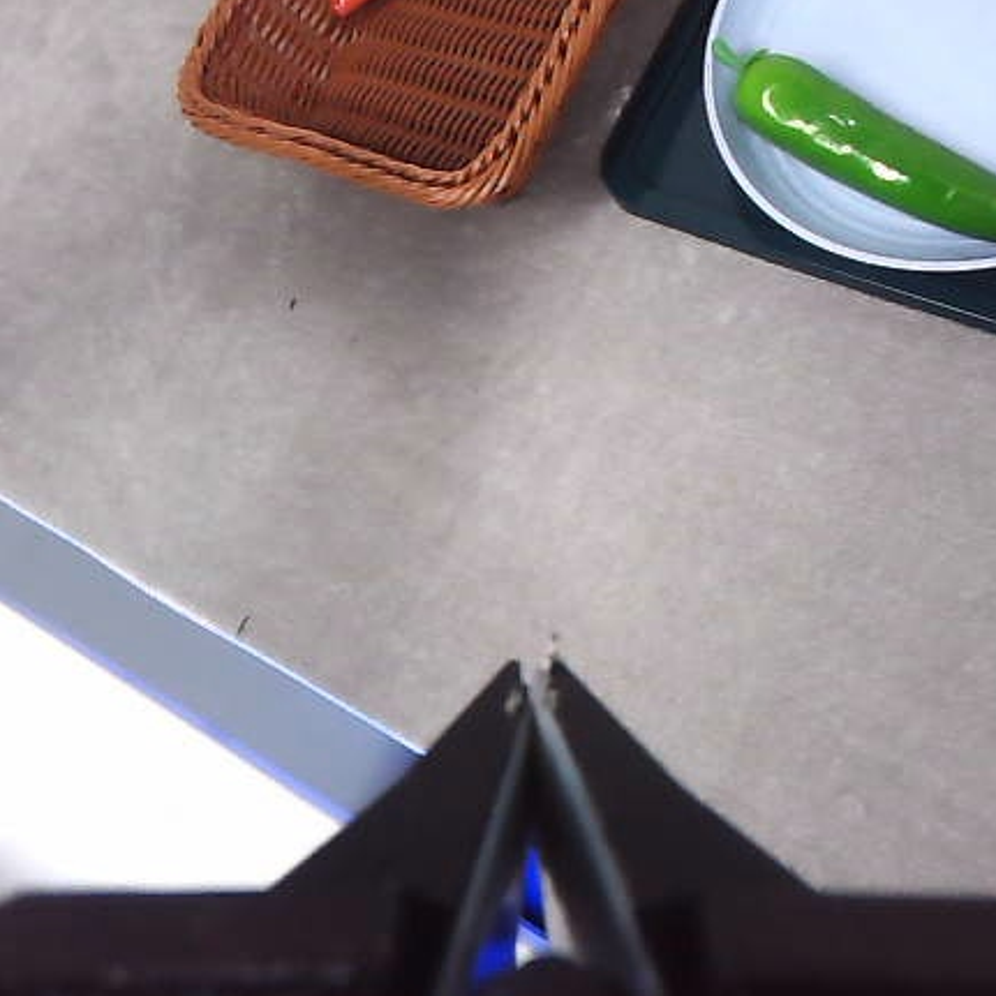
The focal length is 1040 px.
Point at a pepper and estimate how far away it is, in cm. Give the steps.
Position in the image: (902, 149)
Endpoints: (880, 201), (918, 130)
Span in pixels = √((918 − 880)² + (201 − 130)²) = 81 px
Actual span ≈ 2.9 cm
Distance from the camera = focal length × actual span ÷ span in pixels = 1040 × 2.9 ÷ 81 = 37.2 cm
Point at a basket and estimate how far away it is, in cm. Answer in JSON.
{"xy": [449, 75], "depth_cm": 49.2}
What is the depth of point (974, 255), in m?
0.378
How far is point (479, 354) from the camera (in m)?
0.460
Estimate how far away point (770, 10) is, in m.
0.440
